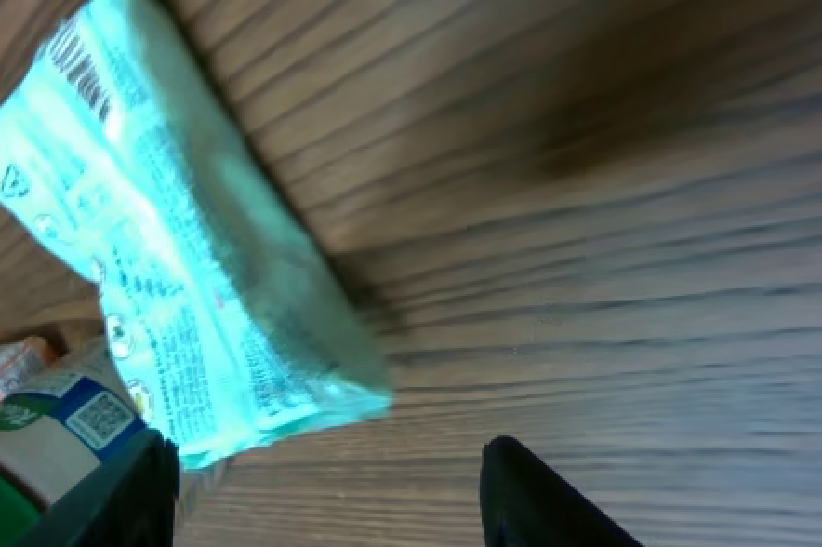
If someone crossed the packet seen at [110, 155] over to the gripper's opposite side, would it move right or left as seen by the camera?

Right

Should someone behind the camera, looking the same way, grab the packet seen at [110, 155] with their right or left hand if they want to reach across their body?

Right

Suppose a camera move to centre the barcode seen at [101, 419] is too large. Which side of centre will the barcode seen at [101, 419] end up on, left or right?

Right

